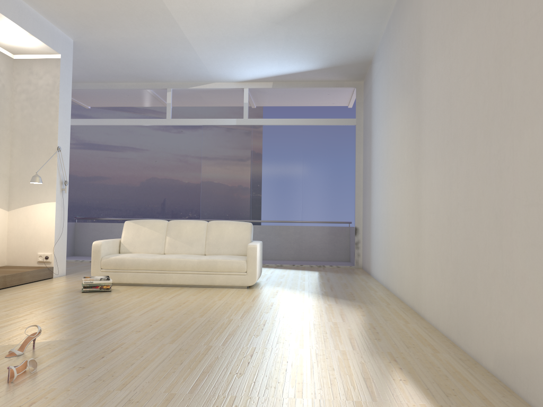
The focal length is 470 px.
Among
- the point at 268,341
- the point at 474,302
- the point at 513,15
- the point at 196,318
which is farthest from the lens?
the point at 196,318

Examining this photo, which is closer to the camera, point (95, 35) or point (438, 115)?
point (438, 115)

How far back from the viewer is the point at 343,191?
903cm

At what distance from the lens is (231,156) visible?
9227 mm

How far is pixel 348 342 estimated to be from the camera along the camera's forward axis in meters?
3.35

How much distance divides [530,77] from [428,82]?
6.48 ft

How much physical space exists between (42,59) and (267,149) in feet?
13.6

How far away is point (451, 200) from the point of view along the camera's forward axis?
11.4 ft

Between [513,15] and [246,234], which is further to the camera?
[246,234]

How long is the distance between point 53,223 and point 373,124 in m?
5.10

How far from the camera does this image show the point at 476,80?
117 inches

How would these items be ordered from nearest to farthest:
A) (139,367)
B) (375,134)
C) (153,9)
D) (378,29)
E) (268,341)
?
1. (139,367)
2. (268,341)
3. (153,9)
4. (378,29)
5. (375,134)

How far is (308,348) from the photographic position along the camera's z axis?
10.3 ft

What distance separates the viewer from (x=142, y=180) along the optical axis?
14.1 metres

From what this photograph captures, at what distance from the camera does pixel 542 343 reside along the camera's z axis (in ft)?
6.95

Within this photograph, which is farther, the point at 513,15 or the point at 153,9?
the point at 153,9

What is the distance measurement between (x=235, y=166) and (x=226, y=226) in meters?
2.79

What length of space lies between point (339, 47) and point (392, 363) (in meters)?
5.62

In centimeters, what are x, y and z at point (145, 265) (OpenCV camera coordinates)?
(-162, 79, 602)

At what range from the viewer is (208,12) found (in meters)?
6.16

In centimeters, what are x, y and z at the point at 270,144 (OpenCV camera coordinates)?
(-3, -114, 918)

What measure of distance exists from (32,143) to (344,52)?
4.94 metres

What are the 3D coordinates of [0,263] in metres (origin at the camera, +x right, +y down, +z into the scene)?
(-3.83, 0.85, 6.63)
